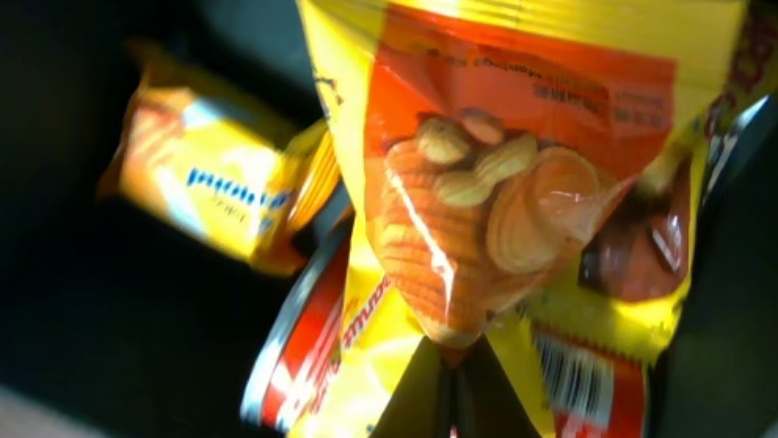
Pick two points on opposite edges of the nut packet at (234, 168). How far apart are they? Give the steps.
True span ≈ 6.7 cm
Edge pixels: (124, 117), (318, 208)
Span in pixels = √((318 - 124)² + (208 - 117)²) = 214 px
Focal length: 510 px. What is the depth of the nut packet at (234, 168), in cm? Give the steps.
Distance = focal length · true span / span in pixels = 510 · 6.7 / 214 = 16.0 cm
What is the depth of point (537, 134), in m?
0.08
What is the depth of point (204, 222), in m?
0.17
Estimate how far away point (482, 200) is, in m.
0.08
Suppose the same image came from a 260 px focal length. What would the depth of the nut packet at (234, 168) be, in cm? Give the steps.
Distance = focal length · true span / span in pixels = 260 · 6.7 / 214 = 8.1 cm
